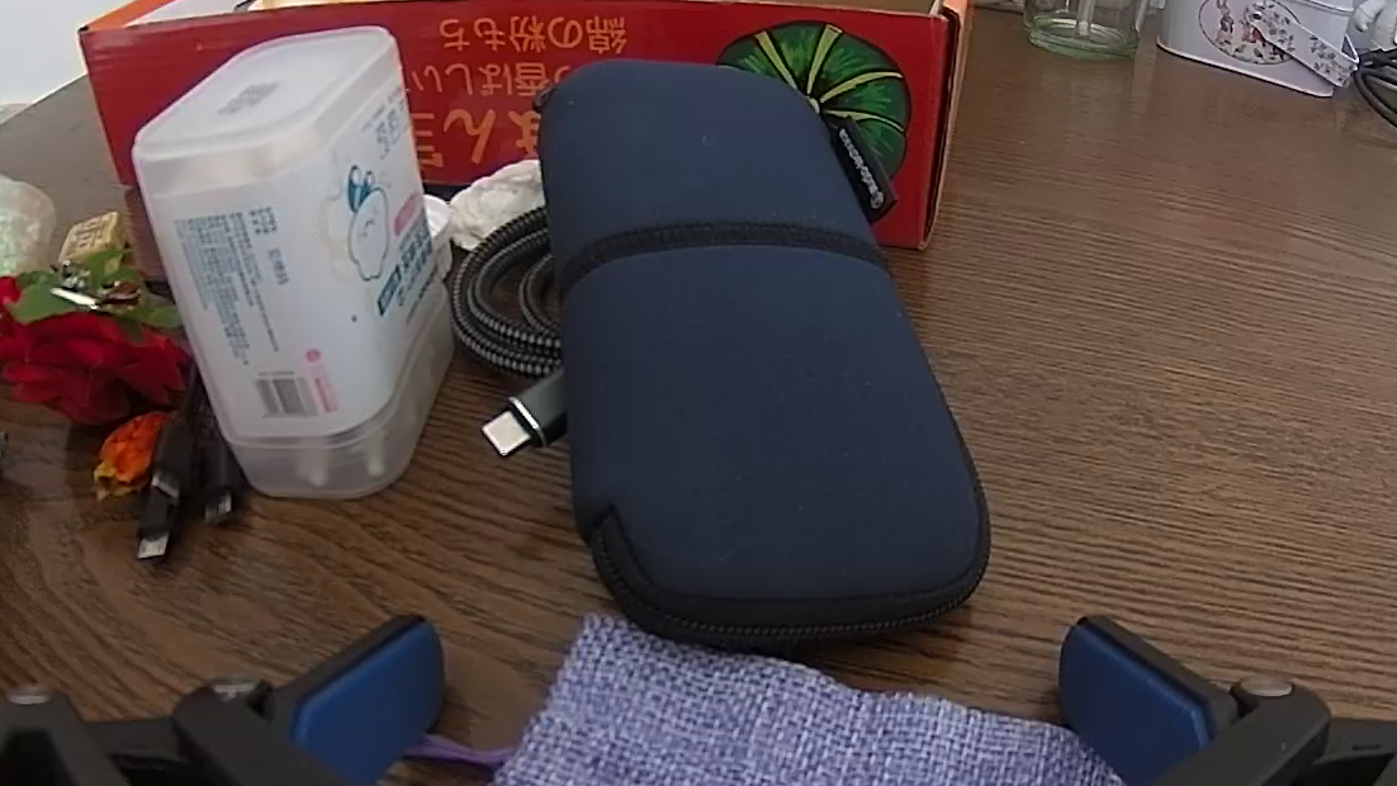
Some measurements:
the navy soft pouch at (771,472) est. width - 6 cm
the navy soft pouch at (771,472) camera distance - 15 cm
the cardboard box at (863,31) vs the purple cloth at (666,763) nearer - the purple cloth
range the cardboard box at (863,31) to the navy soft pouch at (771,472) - 13 cm
